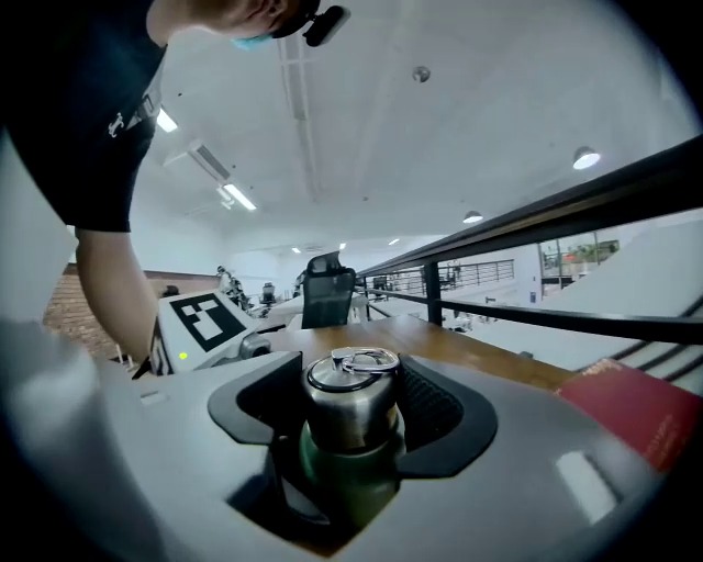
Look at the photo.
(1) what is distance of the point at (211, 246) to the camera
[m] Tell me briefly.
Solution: The distance from the camera to the point at (211, 246) is 3.834 meters.
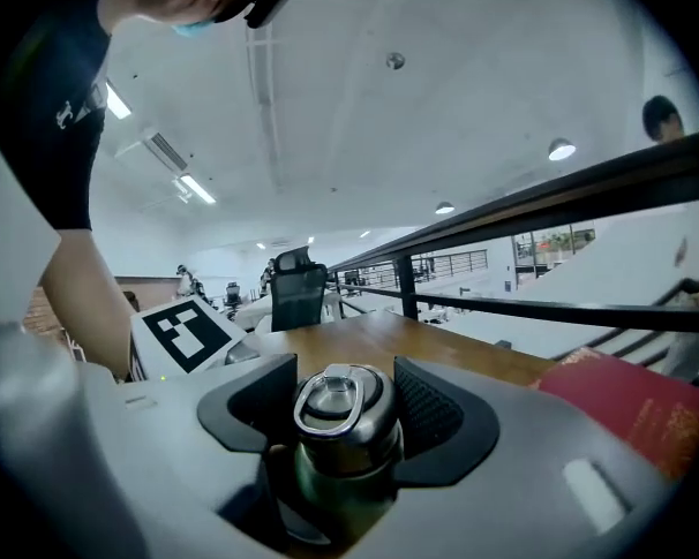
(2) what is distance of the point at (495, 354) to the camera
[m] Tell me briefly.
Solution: The distance from the camera to the point at (495, 354) is 0.251 meters.
